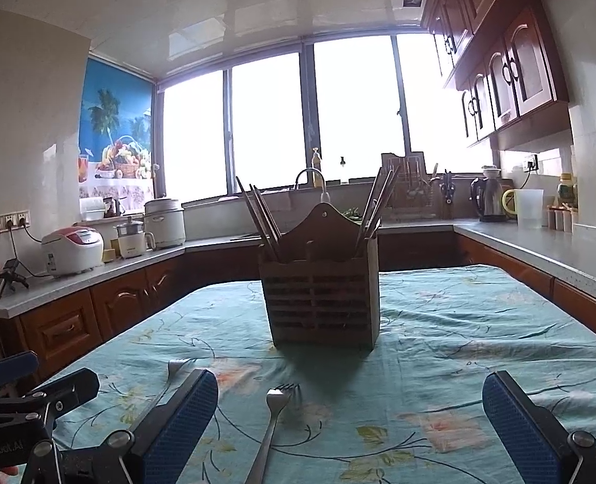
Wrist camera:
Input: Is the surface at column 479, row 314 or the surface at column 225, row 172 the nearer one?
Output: the surface at column 479, row 314
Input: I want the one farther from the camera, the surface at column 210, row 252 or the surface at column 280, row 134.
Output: the surface at column 280, row 134
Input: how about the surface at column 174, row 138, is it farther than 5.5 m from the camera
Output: no
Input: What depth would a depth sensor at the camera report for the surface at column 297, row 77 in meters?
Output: about 2.17 m
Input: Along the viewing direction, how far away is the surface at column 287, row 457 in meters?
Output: about 0.20 m
